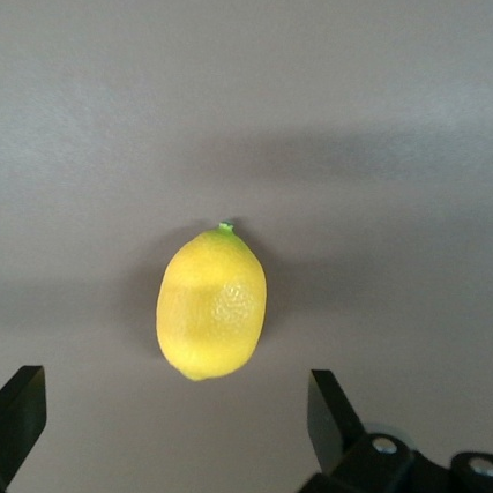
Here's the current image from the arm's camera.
Q1. is the lemon left of the jaws
Yes or no?
A1. no

Q2. wrist view, how much up or down to line the jaws with the lemon? Use inches.
A2. up by 0.3 inches

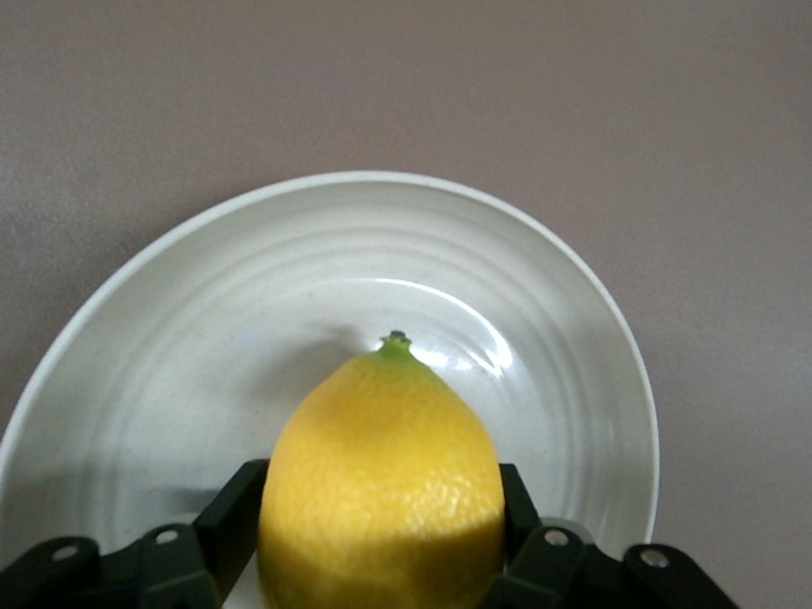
Q3. is the plate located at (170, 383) left of the jaws
Yes or no?
A3. yes

Q4. wrist view, how much up or down to line the jaws with the plate? Use inches.
A4. up by 1.8 inches

